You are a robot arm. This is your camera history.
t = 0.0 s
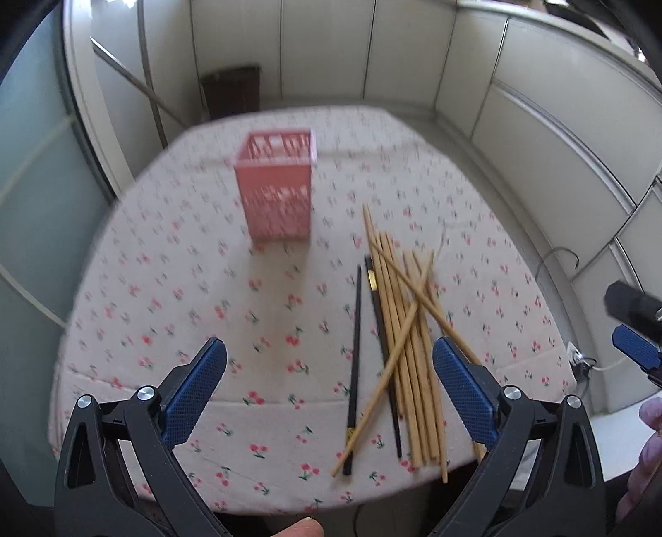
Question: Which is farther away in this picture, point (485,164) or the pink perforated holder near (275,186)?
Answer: It would be point (485,164).

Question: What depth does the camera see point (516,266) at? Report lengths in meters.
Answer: Looks like 0.281 m.

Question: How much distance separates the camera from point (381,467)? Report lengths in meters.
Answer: I'd estimate 0.157 m.

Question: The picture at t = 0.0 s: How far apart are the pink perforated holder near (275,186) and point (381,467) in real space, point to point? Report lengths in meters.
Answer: I get 0.259 m.

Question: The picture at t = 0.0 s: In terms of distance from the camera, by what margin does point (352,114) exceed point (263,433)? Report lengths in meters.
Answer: 0.318 m more distance.

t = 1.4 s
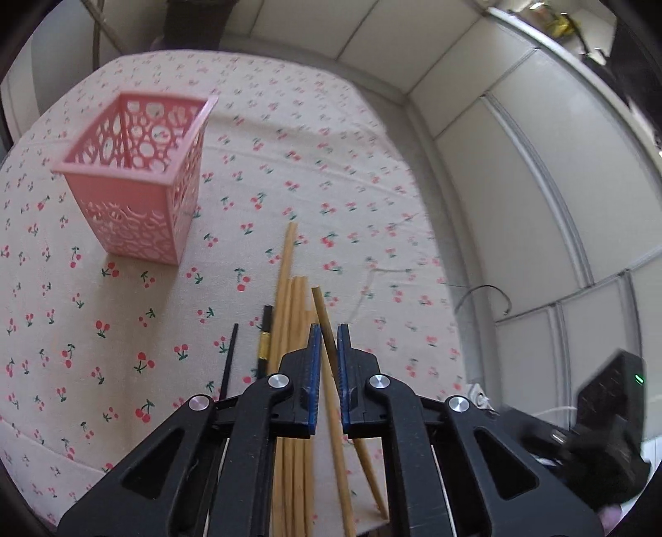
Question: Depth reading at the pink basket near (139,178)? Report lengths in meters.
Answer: Close to 0.082 m.

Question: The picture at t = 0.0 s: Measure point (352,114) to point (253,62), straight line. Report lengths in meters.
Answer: Just about 0.789 m.

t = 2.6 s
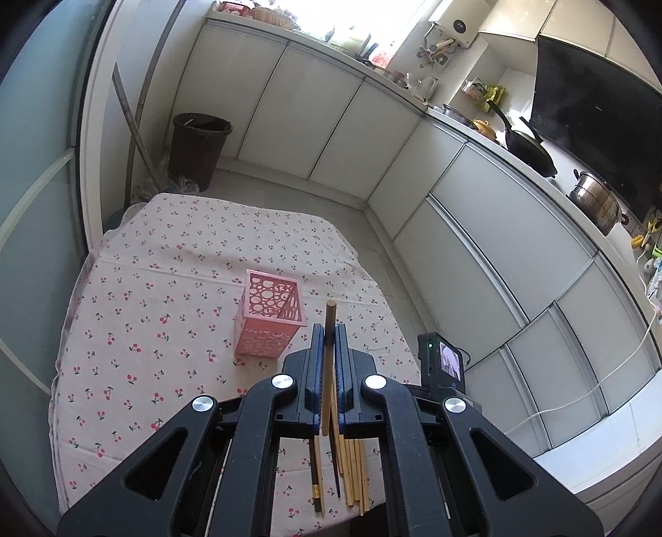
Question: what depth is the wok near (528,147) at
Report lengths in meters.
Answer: Close to 0.787 m.

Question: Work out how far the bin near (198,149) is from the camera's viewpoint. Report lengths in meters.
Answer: Roughly 0.795 m.

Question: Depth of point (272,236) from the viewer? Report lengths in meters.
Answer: It's 0.554 m away.

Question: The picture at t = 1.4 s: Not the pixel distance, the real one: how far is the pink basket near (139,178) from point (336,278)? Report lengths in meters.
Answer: They're about 0.177 m apart.

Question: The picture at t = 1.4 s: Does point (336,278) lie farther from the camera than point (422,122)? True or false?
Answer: False

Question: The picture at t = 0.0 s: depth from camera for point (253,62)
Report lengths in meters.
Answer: Its depth is about 0.825 m.

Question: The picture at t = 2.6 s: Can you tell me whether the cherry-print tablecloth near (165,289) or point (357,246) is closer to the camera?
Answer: The nearer one is the cherry-print tablecloth near (165,289).

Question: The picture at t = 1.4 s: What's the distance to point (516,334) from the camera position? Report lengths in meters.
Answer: About 0.548 m from the camera.

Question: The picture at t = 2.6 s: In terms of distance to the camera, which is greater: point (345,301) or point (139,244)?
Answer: Point (345,301) is farther.

